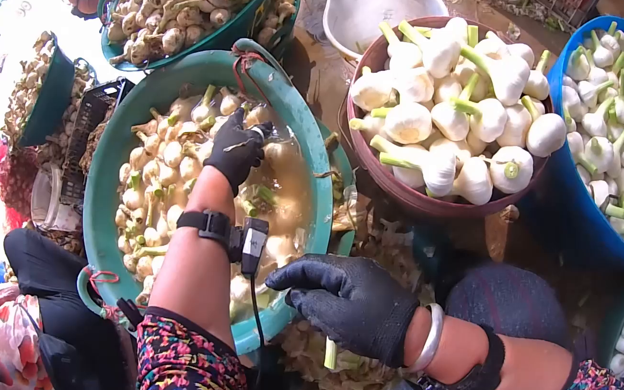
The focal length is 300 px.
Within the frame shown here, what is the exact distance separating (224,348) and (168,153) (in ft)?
1.362

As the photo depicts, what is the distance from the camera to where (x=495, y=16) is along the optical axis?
29.06 inches

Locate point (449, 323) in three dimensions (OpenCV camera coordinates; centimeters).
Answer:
(10.1, 10.1, 19.1)

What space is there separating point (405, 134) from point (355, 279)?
8.18 inches

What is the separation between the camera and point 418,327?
0.182 m

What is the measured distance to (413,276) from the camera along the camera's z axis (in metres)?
0.614

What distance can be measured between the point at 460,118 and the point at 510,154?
0.076 metres

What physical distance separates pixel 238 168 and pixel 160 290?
18.4 centimetres

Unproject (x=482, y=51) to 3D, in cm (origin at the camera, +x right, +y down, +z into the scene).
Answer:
(22.3, -18.3, 30.5)

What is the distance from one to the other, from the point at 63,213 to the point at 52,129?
1.153 feet

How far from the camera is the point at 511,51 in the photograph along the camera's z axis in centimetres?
29.4

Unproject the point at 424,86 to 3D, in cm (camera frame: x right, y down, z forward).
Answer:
(13.7, -13.0, 32.1)

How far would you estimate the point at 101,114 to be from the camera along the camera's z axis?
1.027m

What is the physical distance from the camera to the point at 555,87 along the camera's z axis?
361mm

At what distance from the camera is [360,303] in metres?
0.192

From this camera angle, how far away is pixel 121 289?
47.6 cm

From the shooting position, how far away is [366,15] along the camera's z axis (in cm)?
65.9
